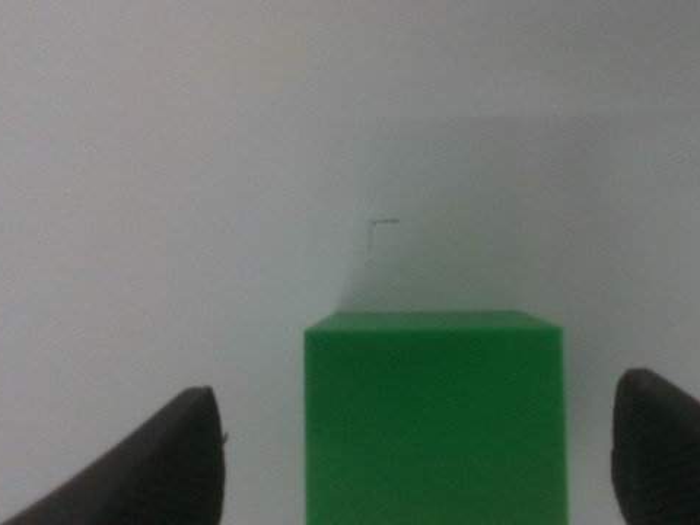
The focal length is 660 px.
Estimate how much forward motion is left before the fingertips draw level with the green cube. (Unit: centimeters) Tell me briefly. 1.6 centimeters in the pointing direction.
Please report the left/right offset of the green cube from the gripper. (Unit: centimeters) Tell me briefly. 0.3 centimeters right or so.
